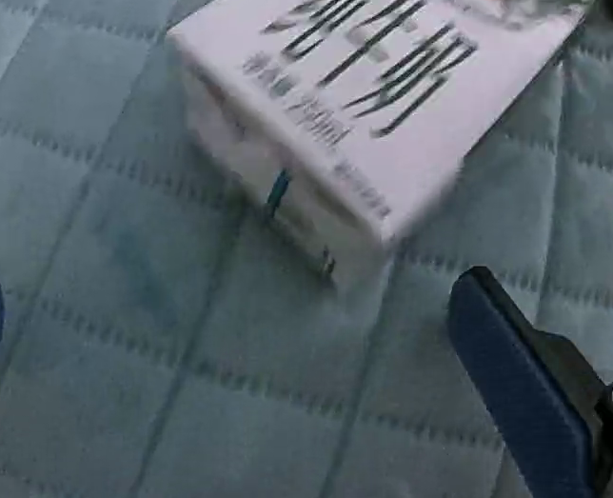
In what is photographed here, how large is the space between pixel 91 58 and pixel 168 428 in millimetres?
95

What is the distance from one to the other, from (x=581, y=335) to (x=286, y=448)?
73 millimetres

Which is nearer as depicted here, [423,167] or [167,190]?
[423,167]

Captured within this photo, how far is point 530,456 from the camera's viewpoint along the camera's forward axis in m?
0.081

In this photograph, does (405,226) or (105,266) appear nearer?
(405,226)

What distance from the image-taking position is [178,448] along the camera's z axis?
0.380 ft

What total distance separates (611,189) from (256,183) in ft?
0.313

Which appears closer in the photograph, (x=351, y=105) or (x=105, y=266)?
(x=351, y=105)

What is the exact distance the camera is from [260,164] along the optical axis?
11.1 cm

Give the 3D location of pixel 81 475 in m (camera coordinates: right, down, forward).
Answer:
(-0.045, 0.050, 0.112)

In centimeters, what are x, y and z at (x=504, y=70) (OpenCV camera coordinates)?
(3.8, -3.1, 10.1)

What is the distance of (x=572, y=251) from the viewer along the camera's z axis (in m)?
0.136

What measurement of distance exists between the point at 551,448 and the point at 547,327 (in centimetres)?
6.0

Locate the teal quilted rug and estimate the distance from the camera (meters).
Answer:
(23,21), 0.142 meters

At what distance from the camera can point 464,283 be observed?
0.110m

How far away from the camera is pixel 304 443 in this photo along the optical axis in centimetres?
11.9

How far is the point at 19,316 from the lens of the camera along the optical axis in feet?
0.392

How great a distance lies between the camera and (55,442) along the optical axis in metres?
0.113
